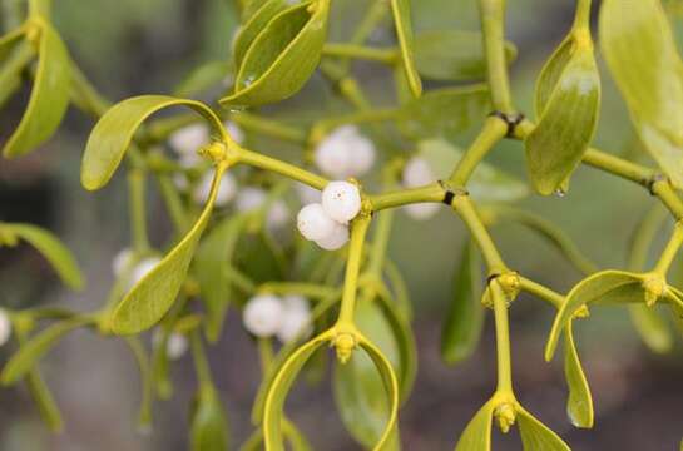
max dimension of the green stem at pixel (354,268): 0.019 m
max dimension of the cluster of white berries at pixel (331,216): 0.013 m
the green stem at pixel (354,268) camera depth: 0.293 m
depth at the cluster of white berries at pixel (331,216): 0.310 m
